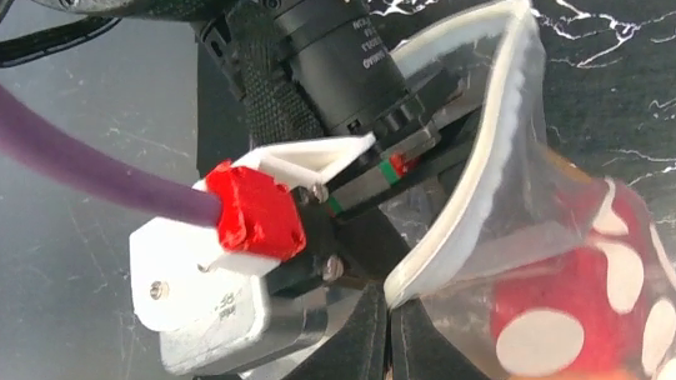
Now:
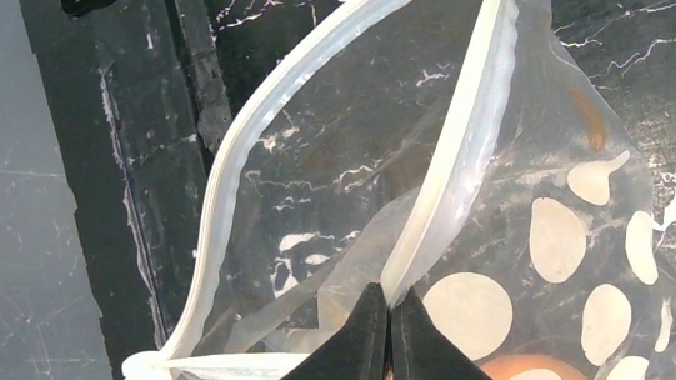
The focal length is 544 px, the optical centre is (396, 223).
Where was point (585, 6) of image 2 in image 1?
out of view
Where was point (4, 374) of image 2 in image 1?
[88, 318]
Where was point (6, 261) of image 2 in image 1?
[119, 218]
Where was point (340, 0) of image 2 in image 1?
hidden
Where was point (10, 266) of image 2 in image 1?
[121, 224]
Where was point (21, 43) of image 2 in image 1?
[187, 30]
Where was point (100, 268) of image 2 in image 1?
hidden
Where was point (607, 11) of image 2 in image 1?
out of view
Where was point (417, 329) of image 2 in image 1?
on the gripper
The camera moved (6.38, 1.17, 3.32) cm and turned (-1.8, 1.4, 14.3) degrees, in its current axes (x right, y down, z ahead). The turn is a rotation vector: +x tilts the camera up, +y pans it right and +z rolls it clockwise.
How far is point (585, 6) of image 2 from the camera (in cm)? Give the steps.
In image 1: out of view, so can't triangulate
Estimated depth ≈ 27.6 cm
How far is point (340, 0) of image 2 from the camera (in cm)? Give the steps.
In image 1: hidden, so can't triangulate
Estimated depth ≈ 32.1 cm
